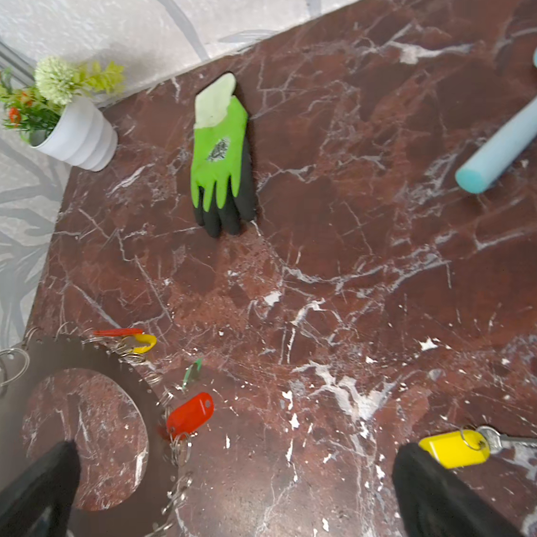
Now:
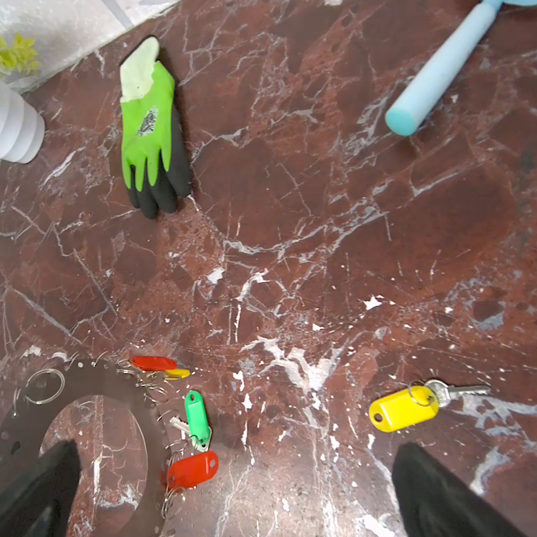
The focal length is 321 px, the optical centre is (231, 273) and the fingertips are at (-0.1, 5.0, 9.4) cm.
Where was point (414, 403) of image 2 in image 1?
[464, 446]
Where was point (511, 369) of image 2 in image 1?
out of view
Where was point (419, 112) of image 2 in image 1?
[490, 173]
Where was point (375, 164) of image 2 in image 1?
[440, 215]
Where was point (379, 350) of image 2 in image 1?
[431, 390]
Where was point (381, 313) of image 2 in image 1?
[437, 355]
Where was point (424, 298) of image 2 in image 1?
[481, 347]
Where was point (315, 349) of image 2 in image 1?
[367, 381]
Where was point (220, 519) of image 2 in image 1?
[258, 529]
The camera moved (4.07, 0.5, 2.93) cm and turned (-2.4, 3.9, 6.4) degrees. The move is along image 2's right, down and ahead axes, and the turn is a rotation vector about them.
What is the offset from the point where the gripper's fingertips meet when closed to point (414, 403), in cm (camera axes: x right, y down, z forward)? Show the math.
Match in image 1: (464, 446)
Lens distortion: small
With the camera's turn undone = (464, 446) rotated by (2.4, -3.9, -6.4) degrees = (444, 398)
Shift in x = 444 - 414 = 30 px
Pixels from centre = 444 - 231 = 213 px
Depth = (focal length × move right - pixels from centre × move ahead) / shift = (321 × 4.07 - 213 × 2.93) / 30 = (1306.47 - 624.09) / 30 = 682.38 / 30 = 22.7 cm
Right of the camera ≈ 13.0 cm
Down from the camera ≈ 8.6 cm
From the fingertips = (right, down, depth) - fingertips = (13.0, 8.6, 22.7) - (-0.1, 5.0, 9.4) = (13.1, 3.6, 13.3) cm
Would closing now pinch that exact spot? no
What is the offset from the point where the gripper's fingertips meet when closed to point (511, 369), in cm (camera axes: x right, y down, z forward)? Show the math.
Match in image 1: out of view, so can't triangulate
Depth ≈ 21.3 cm
Right of the camera ≈ 18.7 cm
Down from the camera ≈ 5.9 cm
From the fingertips = (right, down, depth) - fingertips = (18.7, 5.9, 21.3) - (-0.1, 5.0, 9.4) = (18.8, 0.9, 11.9) cm
Would closing now pinch that exact spot? no
